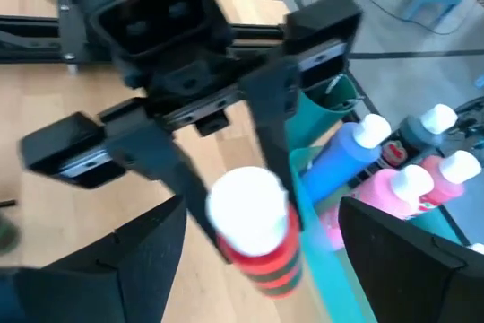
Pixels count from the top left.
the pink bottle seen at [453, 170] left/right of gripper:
right
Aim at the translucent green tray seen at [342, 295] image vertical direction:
down
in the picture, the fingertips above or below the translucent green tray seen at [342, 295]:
above
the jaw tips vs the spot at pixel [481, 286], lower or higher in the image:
higher
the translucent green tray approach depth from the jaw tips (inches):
5.4
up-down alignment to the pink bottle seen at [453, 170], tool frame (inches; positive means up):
-2.2
